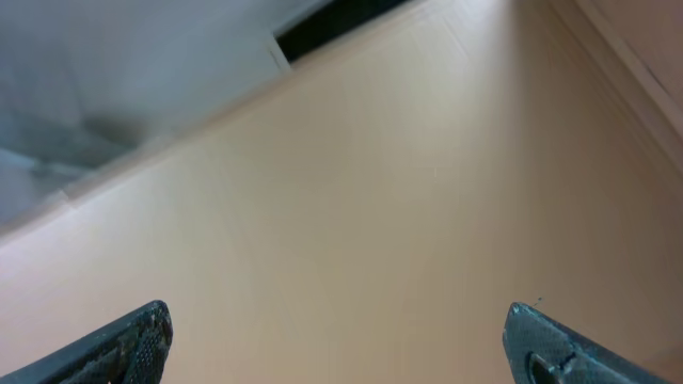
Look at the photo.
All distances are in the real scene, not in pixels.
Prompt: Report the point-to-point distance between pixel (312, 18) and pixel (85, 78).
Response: Approx. 169 centimeters

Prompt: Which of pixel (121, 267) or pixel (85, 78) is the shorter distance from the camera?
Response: Pixel (121, 267)

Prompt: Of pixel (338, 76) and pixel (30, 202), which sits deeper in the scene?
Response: Pixel (30, 202)

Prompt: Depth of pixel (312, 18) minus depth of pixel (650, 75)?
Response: Approx. 203 centimeters

